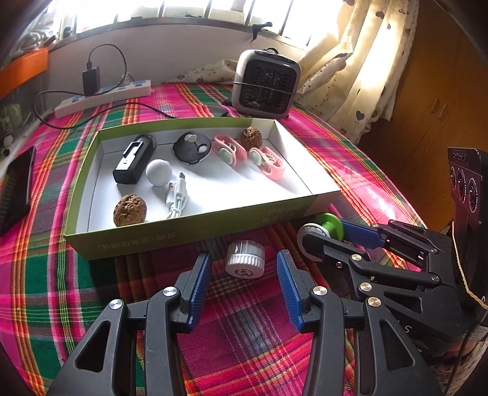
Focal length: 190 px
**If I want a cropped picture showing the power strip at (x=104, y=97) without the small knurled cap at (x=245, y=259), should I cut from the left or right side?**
right

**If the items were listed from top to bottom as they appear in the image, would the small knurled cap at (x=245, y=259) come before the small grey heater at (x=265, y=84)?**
no

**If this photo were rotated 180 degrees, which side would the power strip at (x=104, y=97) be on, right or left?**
right

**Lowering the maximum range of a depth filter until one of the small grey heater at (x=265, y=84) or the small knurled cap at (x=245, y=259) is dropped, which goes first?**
the small grey heater

